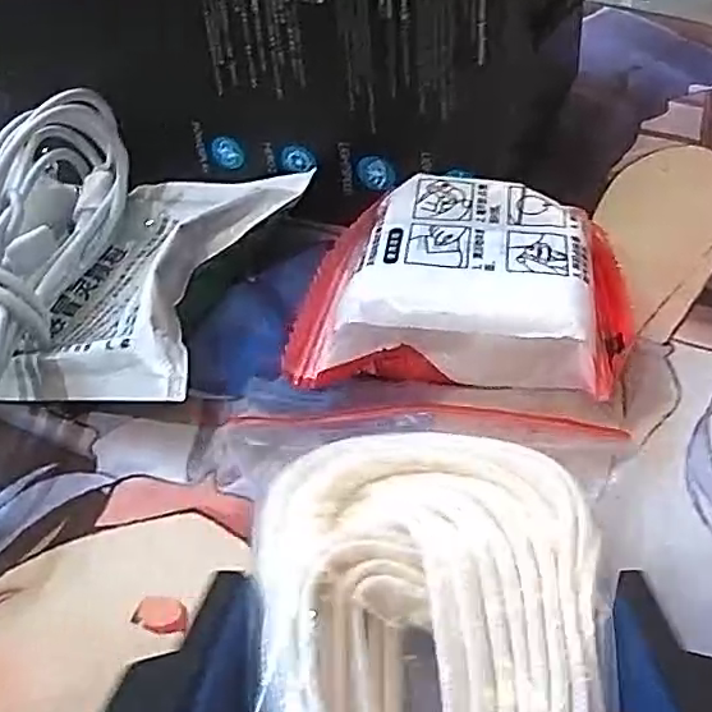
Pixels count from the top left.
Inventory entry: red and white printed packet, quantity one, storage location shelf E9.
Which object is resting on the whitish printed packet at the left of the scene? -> A coiled white cable.
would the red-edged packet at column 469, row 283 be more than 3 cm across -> yes
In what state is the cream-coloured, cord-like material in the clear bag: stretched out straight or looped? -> Looped into a bundle.
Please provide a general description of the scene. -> Several items lie on a surface covered with a colourful cartoon-style illustration. A clear bag holding a cream-coloured cord lies between dark gripper jaws, with a red and white packet beyond it and a white cable on a printed packet to the left. A black box with round blue icons stands at the back.
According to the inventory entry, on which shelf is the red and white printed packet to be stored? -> Shelf E9.
